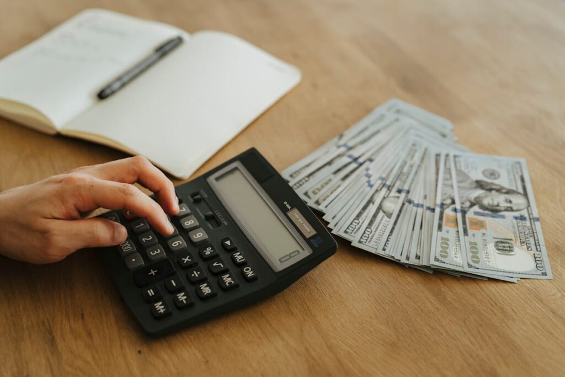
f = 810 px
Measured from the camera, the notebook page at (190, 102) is 28.2 inches away.
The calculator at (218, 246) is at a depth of 23.4 inches.
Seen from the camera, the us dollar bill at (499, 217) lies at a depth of 25.4 inches.
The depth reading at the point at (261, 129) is 28.3 inches.
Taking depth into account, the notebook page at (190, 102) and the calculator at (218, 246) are 6.8 inches apart.
